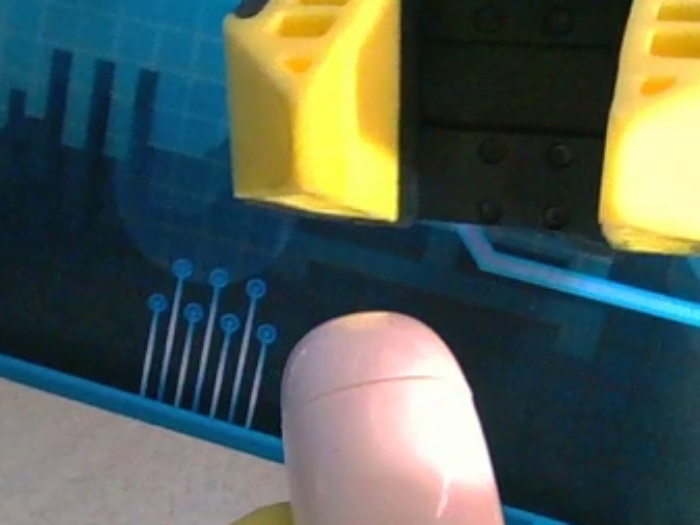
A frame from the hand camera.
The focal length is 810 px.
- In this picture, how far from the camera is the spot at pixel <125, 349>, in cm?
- That's 79.5 cm.
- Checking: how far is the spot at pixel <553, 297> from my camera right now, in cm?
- Looks like 68.4 cm.
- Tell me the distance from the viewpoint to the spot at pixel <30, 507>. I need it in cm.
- Roughly 57.4 cm.
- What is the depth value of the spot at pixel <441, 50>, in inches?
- Close to 7.4 in.
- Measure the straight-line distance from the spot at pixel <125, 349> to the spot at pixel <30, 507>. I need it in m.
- I'd say 0.238 m.
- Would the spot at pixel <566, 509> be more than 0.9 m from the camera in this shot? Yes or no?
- No.
